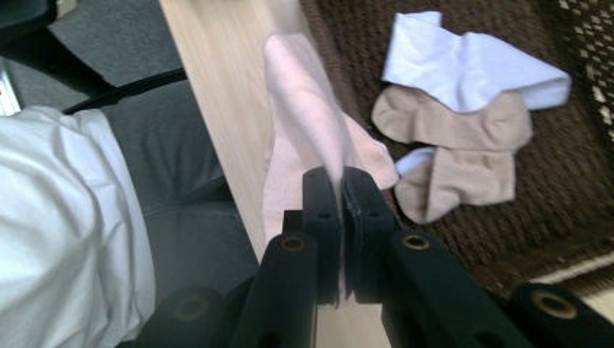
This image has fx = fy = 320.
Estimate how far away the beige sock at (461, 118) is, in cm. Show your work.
Actual span ≈ 15.6 cm
Opposite edges: (372, 114), (530, 122)
Apparent span = √((530 - 372)² + (122 - 114)²) = 158 px
Distance from the camera = focal length · actual span / apparent span = 320 · 15.6 / 158 = 31.6 cm
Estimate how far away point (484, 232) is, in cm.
34.0
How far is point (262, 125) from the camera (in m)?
0.377
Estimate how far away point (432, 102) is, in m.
0.333
